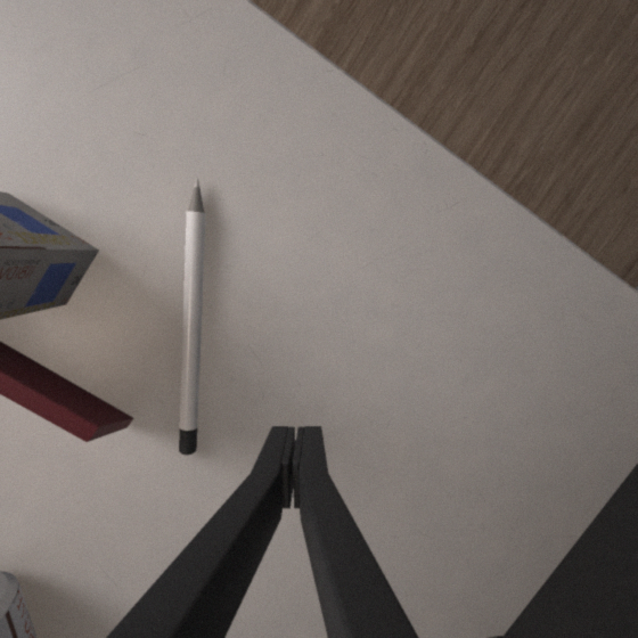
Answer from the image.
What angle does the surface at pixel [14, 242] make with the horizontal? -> 90 deg.
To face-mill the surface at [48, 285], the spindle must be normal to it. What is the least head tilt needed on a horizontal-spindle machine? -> 0 deg.
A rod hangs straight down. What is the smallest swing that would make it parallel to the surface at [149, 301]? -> 90 deg.
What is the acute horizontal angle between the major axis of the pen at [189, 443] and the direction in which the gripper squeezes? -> 84 deg.
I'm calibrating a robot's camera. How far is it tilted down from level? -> 80 deg.
